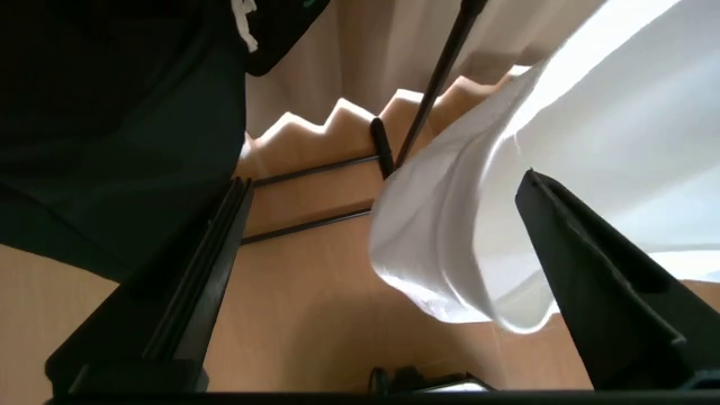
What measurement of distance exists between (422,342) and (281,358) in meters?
0.393

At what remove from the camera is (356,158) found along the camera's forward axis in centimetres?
116.1

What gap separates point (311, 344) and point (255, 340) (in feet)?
0.507

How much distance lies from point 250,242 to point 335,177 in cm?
32.9

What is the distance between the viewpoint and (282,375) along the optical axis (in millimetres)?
989

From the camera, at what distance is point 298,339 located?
1017mm

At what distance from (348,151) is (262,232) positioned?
1.210 feet

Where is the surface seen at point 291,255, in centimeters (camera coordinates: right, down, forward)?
(-19.3, 15.9, 108.6)

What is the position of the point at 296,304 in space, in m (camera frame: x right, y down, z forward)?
(-0.173, 0.293, 1.045)

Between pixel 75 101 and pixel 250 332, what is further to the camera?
pixel 250 332

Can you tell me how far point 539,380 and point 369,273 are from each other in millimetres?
548

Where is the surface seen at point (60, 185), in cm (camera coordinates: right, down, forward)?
(-23.5, -1.4, 28.7)

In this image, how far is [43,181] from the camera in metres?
0.275

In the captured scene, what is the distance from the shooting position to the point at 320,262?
108.1 centimetres

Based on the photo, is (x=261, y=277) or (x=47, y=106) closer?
(x=47, y=106)

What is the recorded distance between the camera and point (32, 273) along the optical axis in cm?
105.0

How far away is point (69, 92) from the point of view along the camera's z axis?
263 mm

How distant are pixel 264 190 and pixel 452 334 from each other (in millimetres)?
701

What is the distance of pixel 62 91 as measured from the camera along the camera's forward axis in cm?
26.0

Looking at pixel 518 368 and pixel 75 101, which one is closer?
pixel 75 101

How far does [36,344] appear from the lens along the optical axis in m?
0.991
